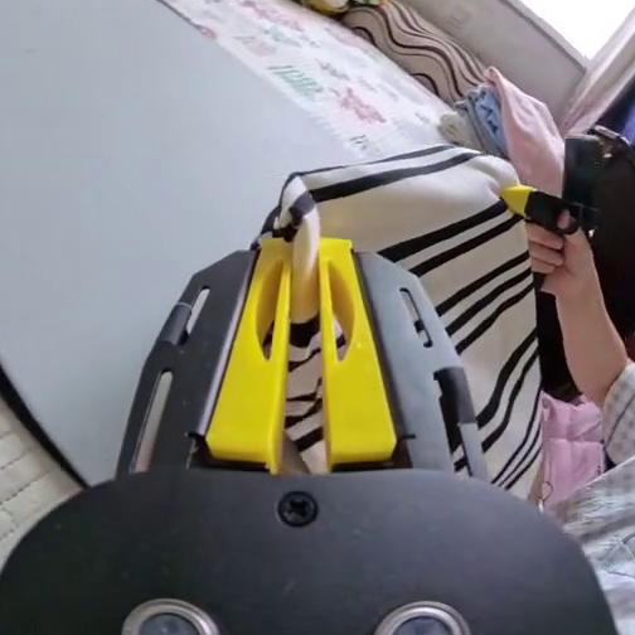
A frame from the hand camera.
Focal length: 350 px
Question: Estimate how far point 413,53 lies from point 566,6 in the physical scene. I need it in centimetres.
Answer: 95.2cm

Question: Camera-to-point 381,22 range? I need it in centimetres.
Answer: 106.0cm

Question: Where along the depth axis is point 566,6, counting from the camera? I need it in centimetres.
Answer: 99.4cm

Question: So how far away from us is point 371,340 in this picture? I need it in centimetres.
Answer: 8.7cm

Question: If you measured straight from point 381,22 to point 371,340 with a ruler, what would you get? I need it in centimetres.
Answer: 153.2cm

